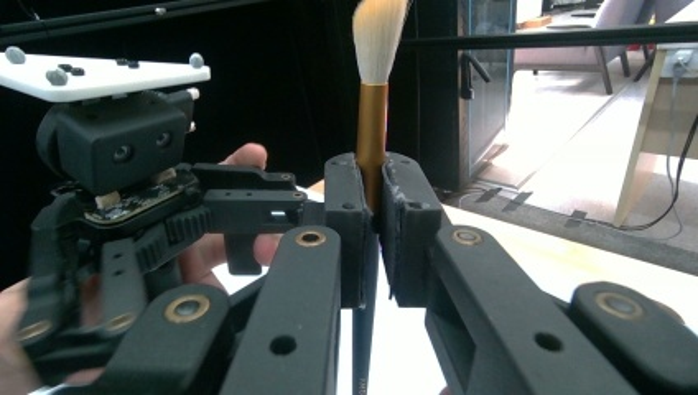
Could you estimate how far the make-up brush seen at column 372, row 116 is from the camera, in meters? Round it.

~0.10 m

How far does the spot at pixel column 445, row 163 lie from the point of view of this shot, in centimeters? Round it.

~165 cm

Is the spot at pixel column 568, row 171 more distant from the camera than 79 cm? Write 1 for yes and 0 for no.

1

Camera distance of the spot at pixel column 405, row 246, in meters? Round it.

~0.08 m

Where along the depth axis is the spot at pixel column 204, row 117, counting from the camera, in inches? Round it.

~49 in

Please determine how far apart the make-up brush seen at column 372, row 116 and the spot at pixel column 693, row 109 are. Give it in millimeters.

~1493 mm

